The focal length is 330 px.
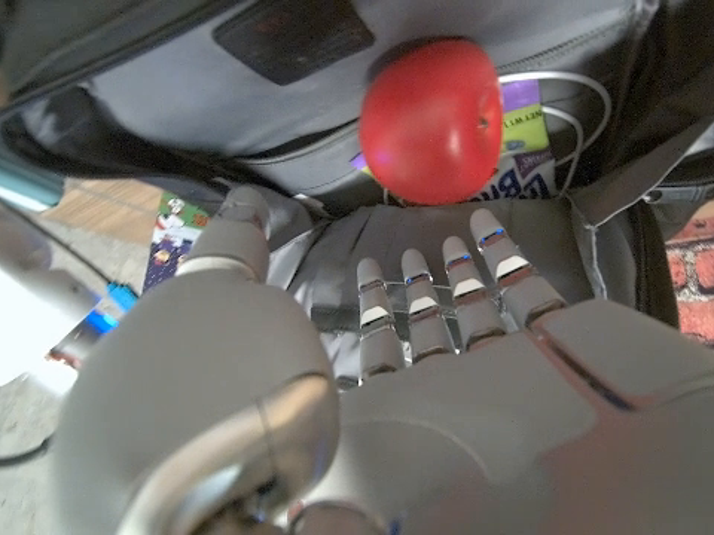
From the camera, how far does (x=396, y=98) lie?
0.167m

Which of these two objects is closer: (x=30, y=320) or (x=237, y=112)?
(x=237, y=112)

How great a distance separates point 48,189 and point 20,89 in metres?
0.324

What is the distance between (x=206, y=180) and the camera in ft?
0.857

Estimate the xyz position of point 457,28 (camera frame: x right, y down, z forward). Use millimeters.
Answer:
(49, -105, 158)

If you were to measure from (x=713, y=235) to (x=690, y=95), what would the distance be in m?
0.446

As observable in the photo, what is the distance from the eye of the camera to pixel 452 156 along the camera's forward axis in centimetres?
17.0

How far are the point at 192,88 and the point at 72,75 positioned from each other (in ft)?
0.175

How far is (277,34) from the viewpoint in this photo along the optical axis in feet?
0.489

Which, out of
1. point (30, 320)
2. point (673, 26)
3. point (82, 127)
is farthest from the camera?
point (30, 320)

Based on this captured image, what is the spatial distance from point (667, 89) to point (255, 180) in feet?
0.943

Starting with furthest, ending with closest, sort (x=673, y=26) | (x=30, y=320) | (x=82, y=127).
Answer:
(x=30, y=320)
(x=82, y=127)
(x=673, y=26)

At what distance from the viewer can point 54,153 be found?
0.182 metres

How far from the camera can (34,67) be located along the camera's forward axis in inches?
5.37

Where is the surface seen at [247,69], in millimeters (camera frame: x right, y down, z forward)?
(-53, -90, 171)

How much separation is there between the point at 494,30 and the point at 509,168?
0.114 metres

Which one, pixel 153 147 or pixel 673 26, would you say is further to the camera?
pixel 153 147

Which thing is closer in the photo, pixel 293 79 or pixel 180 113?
pixel 293 79

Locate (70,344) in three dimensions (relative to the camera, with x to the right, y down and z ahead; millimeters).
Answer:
(-204, 51, 257)

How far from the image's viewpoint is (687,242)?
44.5 centimetres

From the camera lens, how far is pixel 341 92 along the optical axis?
20.1 cm

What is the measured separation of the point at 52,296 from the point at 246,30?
22.2 centimetres

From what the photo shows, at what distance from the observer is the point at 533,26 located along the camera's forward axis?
0.156 m
